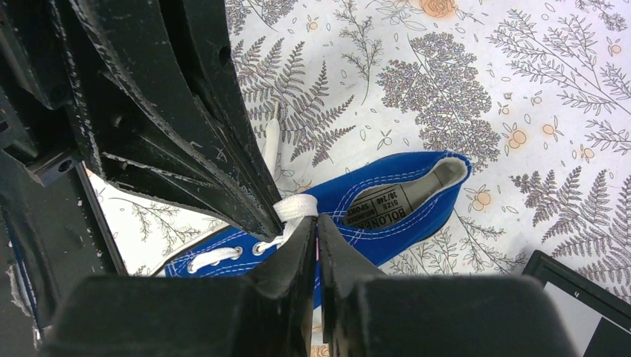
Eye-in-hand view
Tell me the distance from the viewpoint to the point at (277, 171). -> 266 millimetres
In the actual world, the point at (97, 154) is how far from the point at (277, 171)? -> 151 millimetres
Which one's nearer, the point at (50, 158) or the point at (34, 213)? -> the point at (50, 158)
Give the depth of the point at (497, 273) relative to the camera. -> 233 millimetres
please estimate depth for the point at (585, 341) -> 200 millimetres
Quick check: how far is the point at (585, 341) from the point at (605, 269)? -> 60 millimetres
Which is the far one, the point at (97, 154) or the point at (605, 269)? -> the point at (605, 269)
